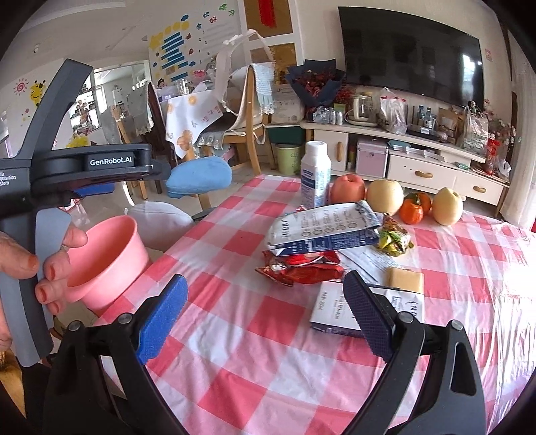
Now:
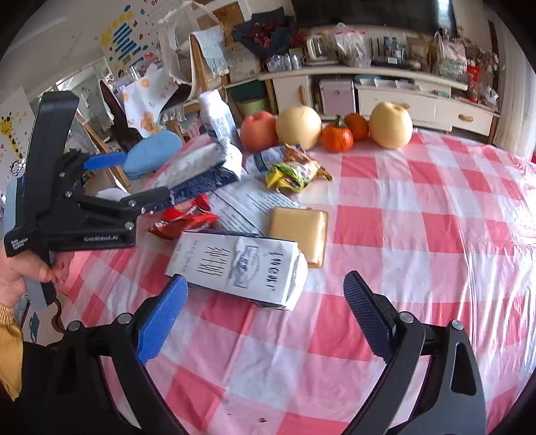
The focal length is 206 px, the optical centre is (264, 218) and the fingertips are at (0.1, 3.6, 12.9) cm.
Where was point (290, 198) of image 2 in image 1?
[394, 260]
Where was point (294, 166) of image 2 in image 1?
[400, 234]
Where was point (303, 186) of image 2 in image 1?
[404, 252]
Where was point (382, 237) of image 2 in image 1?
[450, 293]
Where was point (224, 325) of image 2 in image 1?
[360, 363]
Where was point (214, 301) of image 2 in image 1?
[348, 344]
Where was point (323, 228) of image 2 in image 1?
[422, 285]
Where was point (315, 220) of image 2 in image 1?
[418, 279]
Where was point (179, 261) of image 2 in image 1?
[327, 308]
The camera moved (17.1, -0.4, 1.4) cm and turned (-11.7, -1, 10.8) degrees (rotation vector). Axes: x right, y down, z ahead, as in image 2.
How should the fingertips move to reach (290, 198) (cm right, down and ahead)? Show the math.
In image 1: (394, 260)
Lens distortion: too large to triangulate
Depth by eye ~ 26.7 cm
Right of the camera = (x - centre x) * depth / focal length = (290 - 264) * 26.7 / 206 = 3.4 cm
Down from the camera = (y - centre y) * depth / focal length = (198 - 218) * 26.7 / 206 = -2.6 cm
Offset = (right, down, depth) - fingertips = (3.4, -2.6, 26.7) - (0.1, 3.6, 12.9) = (3.3, -6.2, 13.8) cm
Would closing now pinch that exact spot? no
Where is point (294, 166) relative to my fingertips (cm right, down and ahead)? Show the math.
In image 1: (400, 234)
Lens distortion: too large to triangulate
Depth by eye ~ 24.1 cm
Right of the camera ~ 3.6 cm
Down from the camera ~ -6.3 cm
Offset = (right, down, depth) - fingertips = (3.6, -6.3, 24.1) - (0.1, 3.6, 12.9) = (3.5, -9.9, 11.2) cm
Would closing now pinch that exact spot? no
